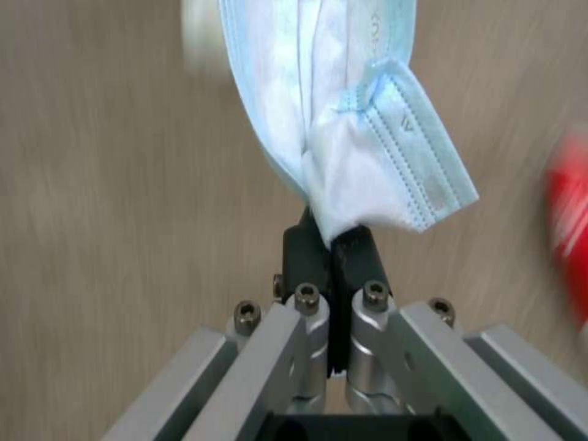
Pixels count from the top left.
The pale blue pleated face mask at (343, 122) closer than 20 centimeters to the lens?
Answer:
Yes.
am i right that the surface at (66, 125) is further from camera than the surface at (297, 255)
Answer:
Yes.
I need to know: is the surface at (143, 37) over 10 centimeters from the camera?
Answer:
Yes.
